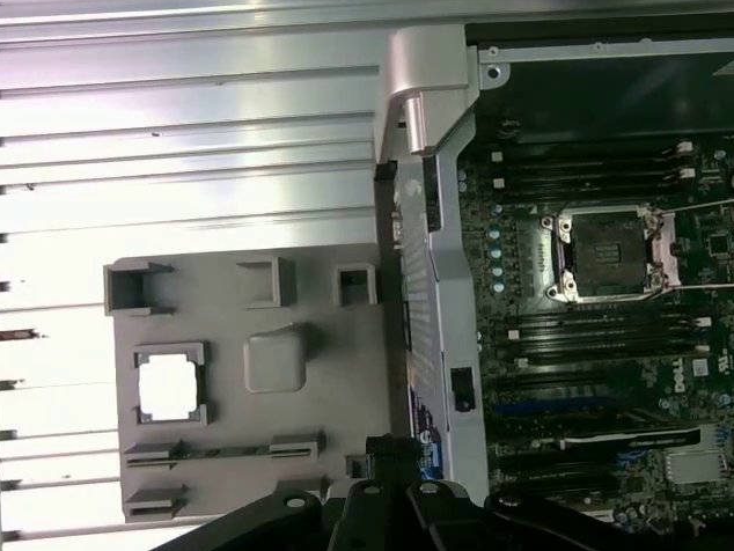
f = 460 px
- Depth to the spot at (x=515, y=479), please. (Unit: centimeters)
- I'd estimate 35.1 centimetres.
- Depth to the spot at (x=625, y=249), please. (Unit: centimeters)
- I'd estimate 36.1 centimetres.
- Depth to the spot at (x=120, y=529), please. (Unit: centimeters)
- I'd estimate 36.0 centimetres.
- Depth to the spot at (x=177, y=269), please. (Unit: centimeters)
- I'd estimate 36.5 centimetres.
- Depth to the spot at (x=557, y=66), please. (Unit: centimeters)
- I'd estimate 22.5 centimetres.
